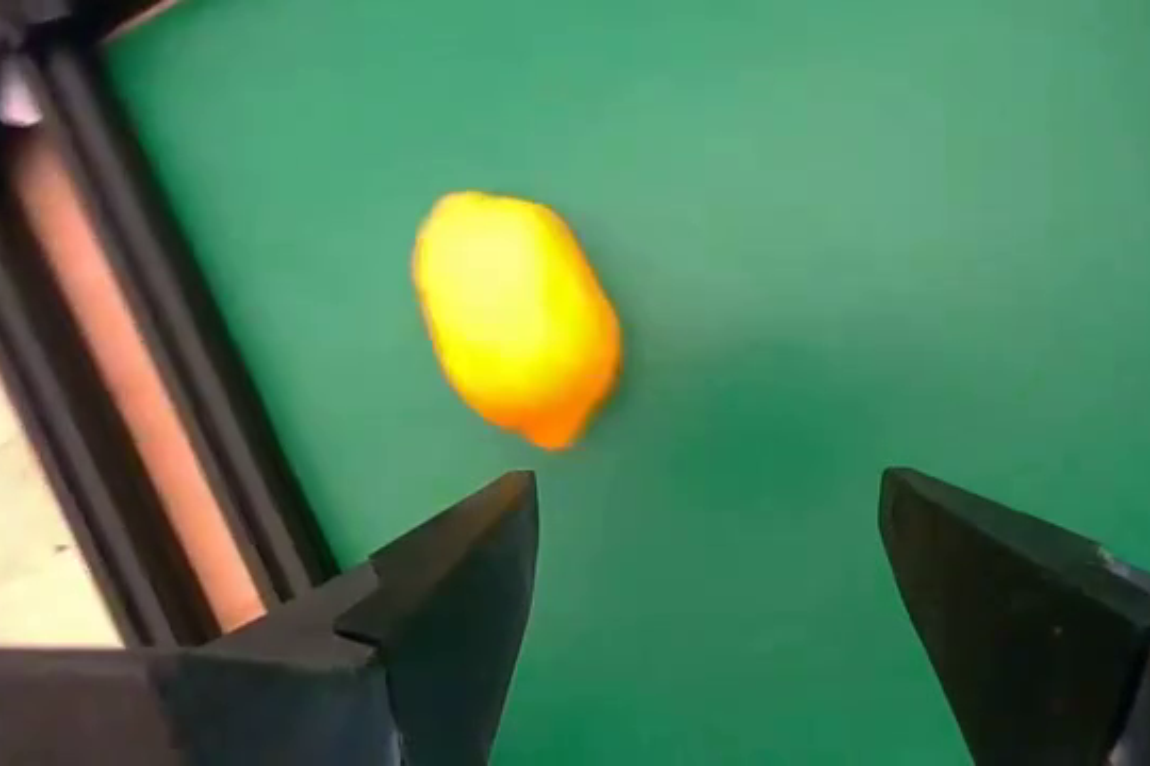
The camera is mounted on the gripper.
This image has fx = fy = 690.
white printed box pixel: No white printed box in view
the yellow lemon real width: 2.0 inches
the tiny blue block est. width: Not in view
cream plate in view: 0
